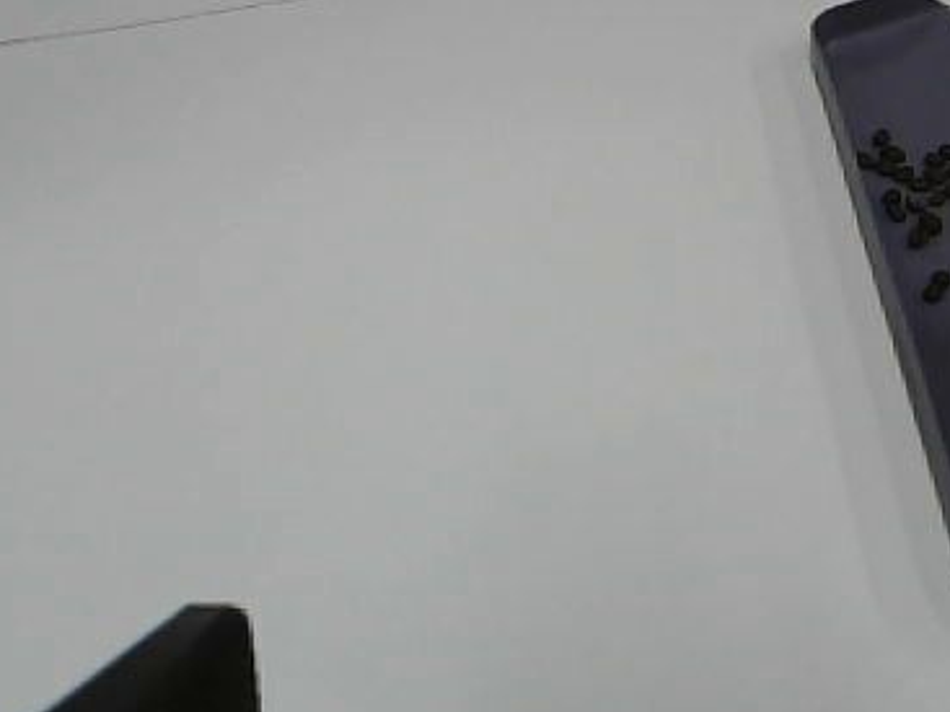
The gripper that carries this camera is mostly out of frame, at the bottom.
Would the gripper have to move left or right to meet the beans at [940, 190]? right
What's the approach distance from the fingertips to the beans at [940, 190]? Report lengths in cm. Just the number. 39.3
